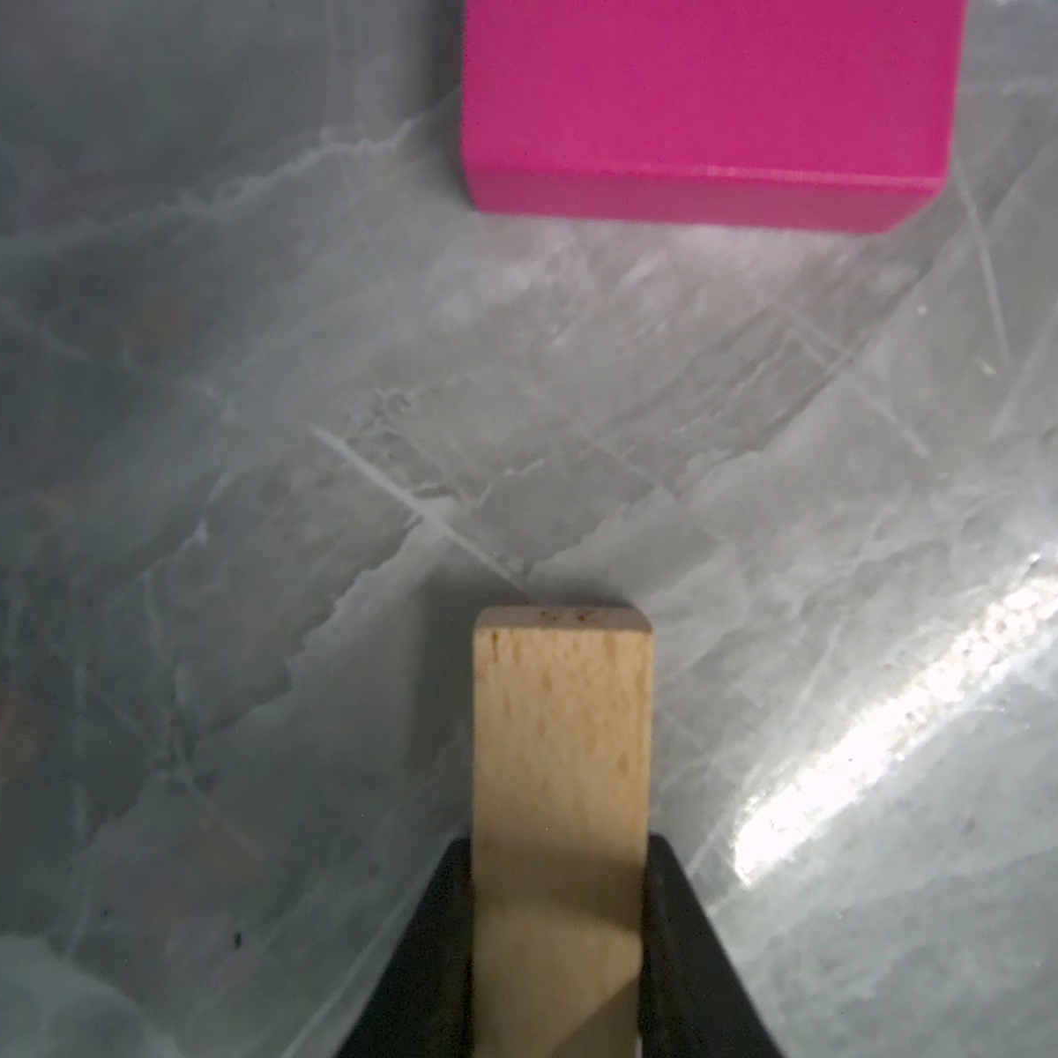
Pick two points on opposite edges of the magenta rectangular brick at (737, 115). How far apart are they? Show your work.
Physical size ≈ 5.7 cm
Endpoints: (463, 115), (952, 115)
Size in pixels = 952 - 463 = 489 px
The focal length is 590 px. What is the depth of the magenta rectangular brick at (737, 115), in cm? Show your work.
Distance from the camera = focal length × physical size / size in pixels = 590 × 5.7 / 489 = 6.9 cm
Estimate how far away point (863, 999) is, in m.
0.10
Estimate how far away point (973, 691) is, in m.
0.09
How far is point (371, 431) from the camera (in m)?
0.09
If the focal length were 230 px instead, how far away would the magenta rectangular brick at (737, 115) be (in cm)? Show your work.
Distance from the camera = focal length × physical size / size in pixels = 230 × 5.7 / 489 = 2.7 cm
